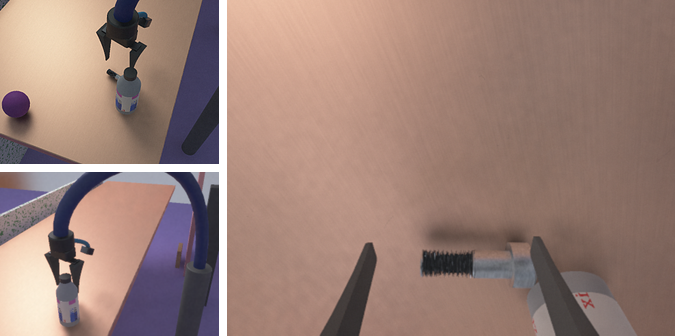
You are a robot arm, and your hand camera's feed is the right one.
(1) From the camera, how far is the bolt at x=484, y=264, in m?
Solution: 0.135 m
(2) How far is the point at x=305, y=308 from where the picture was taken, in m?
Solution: 0.190 m
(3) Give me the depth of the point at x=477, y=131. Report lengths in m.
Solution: 0.114 m
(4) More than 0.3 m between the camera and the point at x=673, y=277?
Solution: No
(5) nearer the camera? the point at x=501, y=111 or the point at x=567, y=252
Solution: The point at x=501, y=111
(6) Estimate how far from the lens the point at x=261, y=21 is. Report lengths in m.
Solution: 0.093 m
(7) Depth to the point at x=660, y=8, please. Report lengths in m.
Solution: 0.089 m
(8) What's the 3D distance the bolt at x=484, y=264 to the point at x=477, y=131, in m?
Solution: 0.074 m
